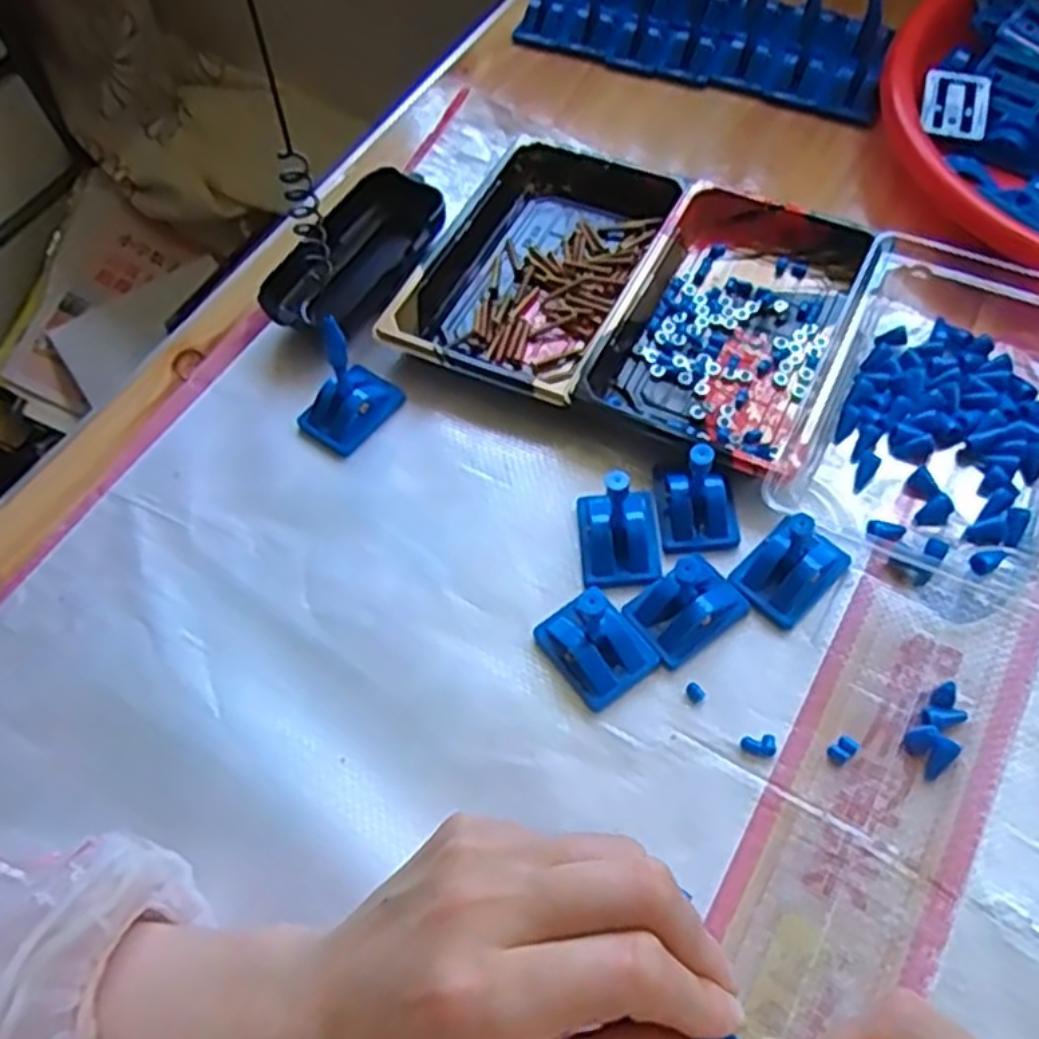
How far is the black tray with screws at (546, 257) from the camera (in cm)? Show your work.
Endpoints: (588, 153), (465, 375)
Actual size ≈ 13.4 cm
Size in pixels = √((588 − 465)² + (375 − 153)²) = 254 px
Focal length ≈ 890 px
Depth = focal length × actual size / size in pixels = 890 × 13.4 / 254 = 47.0 cm
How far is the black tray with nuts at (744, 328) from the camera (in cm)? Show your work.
Endpoints: (783, 205), (675, 438)
Actual size ≈ 12.5 cm
Size in pixels = √((783 − 675)² + (438 − 205)²) = 257 px
Depth = focal length × actual size / size in pixels = 890 × 12.5 / 257 = 43.3 cm
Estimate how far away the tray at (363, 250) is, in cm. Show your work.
Endpoints: (422, 180), (286, 326)
Actual size ≈ 10.5 cm
Size in pixels = √((422 − 286)² + (326 − 180)²) = 200 px
Depth = focal length × actual size / size in pixels = 890 × 10.5 / 200 = 46.7 cm
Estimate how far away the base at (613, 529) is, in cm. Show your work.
Endpoints: (618, 469), (618, 586)
Actual size ≈ 4.9 cm
Size in pixels = 586 − 469 = 117 px
Depth = focal length × actual size / size in pixels = 890 × 4.9 / 117 = 37.3 cm
